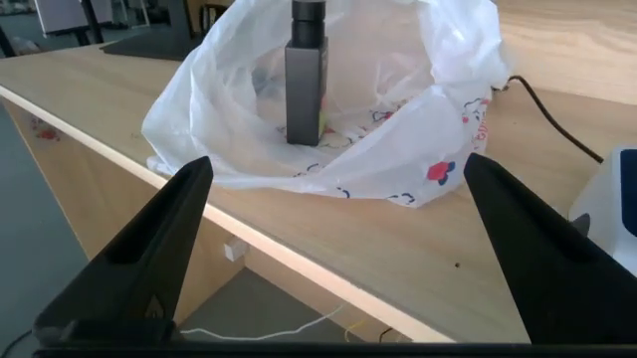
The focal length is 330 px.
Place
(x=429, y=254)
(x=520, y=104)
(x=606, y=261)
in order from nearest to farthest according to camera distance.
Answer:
(x=606, y=261), (x=429, y=254), (x=520, y=104)

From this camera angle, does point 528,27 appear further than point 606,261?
Yes

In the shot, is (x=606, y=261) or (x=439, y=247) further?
(x=439, y=247)

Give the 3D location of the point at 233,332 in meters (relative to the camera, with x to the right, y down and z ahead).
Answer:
(-0.297, 0.528, 1.147)

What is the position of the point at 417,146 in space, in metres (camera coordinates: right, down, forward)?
(0.071, -0.025, 0.232)

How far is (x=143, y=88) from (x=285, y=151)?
311 mm

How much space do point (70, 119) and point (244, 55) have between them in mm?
253

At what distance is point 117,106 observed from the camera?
42.9 centimetres

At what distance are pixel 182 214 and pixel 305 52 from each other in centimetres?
22.8

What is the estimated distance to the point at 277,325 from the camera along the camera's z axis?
3.815 feet

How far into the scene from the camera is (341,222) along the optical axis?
0.807 feet

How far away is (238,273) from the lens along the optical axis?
52.61 inches

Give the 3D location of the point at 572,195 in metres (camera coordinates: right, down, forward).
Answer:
(0.214, 0.011, 0.274)

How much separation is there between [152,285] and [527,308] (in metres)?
0.096

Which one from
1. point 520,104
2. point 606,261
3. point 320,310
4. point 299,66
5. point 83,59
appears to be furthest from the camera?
point 320,310

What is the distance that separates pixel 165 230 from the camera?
0.270 ft

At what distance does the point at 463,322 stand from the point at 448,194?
0.373 ft

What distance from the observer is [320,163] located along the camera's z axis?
0.296 metres

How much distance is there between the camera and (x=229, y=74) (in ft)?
0.952

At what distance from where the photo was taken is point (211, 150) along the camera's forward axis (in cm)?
25.3

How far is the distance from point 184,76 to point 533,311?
258 mm

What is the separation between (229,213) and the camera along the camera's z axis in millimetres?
251

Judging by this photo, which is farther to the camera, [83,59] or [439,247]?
[83,59]
